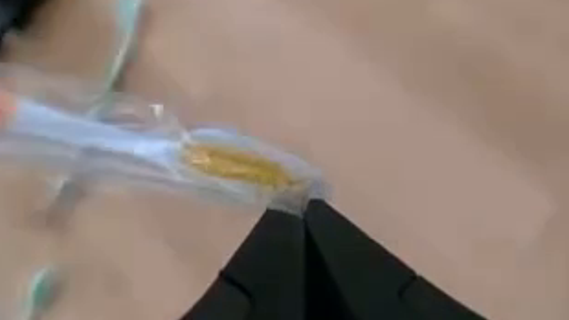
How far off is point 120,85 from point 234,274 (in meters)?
0.44

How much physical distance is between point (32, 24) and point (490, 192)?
17.58 inches

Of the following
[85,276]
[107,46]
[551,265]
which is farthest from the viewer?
[107,46]

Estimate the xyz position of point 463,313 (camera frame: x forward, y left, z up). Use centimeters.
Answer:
(6.9, -2.0, -1.7)

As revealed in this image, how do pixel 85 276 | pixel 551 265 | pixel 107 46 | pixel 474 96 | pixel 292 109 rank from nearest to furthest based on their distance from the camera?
pixel 551 265, pixel 474 96, pixel 292 109, pixel 85 276, pixel 107 46

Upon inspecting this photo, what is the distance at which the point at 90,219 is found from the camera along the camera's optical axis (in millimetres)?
471

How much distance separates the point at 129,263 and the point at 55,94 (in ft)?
0.59

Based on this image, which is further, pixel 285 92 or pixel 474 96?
pixel 285 92

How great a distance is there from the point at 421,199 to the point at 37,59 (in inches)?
15.02

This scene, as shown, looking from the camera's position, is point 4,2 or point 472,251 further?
point 4,2

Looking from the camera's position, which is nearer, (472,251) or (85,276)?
(472,251)

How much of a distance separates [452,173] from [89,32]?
0.34m

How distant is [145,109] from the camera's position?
0.47m

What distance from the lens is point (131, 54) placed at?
1.603 ft

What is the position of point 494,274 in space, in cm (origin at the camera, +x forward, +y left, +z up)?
(33.1, -11.3, -6.1)

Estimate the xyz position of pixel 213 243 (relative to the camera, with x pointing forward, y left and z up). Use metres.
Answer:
(0.415, 0.050, -0.057)

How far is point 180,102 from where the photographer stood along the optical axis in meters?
0.45

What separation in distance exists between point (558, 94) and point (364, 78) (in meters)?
0.12

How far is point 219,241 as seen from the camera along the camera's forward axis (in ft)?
1.35

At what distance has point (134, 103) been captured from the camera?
476mm

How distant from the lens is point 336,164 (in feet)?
1.26

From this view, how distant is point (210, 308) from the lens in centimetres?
6.7

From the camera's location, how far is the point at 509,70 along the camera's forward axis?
349 millimetres
